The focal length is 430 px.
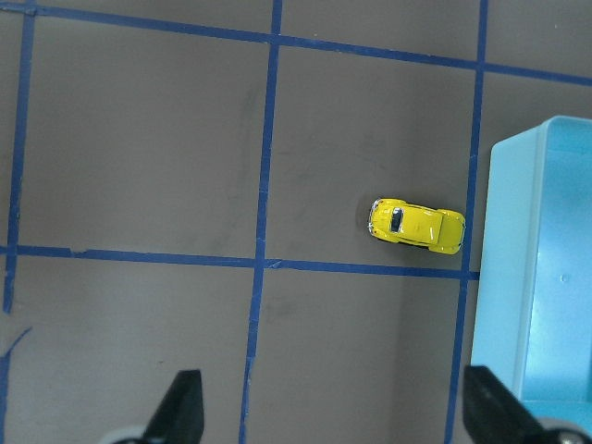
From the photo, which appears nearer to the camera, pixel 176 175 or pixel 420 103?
pixel 176 175

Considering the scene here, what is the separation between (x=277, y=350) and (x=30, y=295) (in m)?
0.260

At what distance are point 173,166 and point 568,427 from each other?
21.18 inches

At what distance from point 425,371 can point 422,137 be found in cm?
27.0

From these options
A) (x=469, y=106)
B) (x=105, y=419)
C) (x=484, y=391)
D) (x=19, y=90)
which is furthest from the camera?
(x=469, y=106)

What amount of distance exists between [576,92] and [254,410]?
52.5 cm

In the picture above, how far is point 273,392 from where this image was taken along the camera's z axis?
0.474 meters

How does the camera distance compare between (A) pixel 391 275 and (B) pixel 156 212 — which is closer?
(B) pixel 156 212

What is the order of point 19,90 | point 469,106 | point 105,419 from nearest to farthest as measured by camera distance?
point 19,90 → point 105,419 → point 469,106

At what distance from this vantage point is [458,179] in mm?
495

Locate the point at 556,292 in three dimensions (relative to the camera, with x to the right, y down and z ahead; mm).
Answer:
(311, 85, 516)

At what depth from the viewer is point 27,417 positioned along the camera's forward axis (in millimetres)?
438

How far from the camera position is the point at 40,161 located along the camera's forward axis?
16.84 inches

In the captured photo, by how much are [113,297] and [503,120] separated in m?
0.475

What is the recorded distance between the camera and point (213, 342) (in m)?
0.462

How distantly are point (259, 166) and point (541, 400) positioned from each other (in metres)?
0.440

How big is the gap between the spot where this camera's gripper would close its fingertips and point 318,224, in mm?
318

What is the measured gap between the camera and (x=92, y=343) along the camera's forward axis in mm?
444

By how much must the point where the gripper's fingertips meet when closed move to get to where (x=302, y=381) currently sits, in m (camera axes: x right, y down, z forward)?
(-0.006, 0.120, 0.319)

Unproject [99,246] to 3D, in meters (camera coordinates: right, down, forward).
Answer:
(-0.203, 0.025, 0.440)

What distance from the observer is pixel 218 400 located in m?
0.466

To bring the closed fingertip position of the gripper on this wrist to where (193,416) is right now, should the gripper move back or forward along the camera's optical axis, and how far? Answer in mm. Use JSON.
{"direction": "back", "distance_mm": 26}

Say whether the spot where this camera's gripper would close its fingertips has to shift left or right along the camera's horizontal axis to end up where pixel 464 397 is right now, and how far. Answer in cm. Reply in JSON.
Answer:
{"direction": "right", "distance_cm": 4.5}

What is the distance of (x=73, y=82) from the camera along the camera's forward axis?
1.408 feet

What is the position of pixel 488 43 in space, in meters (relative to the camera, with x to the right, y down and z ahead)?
(0.218, -0.204, 0.491)

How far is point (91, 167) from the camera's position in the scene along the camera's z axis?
0.435 metres

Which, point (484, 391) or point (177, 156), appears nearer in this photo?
point (484, 391)
